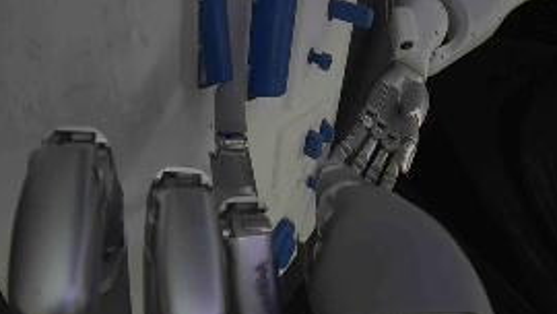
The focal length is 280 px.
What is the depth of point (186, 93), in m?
0.148
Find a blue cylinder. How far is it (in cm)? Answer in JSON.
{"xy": [273, 19], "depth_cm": 15.5}
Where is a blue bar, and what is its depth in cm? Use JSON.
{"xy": [215, 34], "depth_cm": 13.2}
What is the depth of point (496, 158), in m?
0.800
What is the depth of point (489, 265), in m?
0.757
